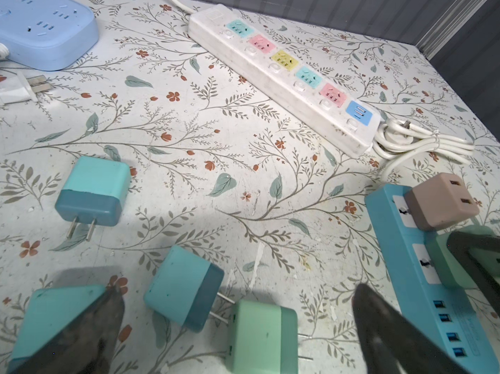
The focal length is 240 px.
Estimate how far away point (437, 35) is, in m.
0.619
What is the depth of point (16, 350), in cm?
12.8
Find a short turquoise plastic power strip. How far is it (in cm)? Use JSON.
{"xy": [437, 309], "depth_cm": 20.2}
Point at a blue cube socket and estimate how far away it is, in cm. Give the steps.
Position in the image: (185, 285)
Endpoints: (156, 273), (213, 302)
Span in the image = √((213 − 156)² + (302 − 273)²) = 64 px
Physical span ≈ 4.3 cm
Depth = focal length × physical span ÷ span in the image = 240 × 4.3 ÷ 64 = 16.1 cm
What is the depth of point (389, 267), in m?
0.242
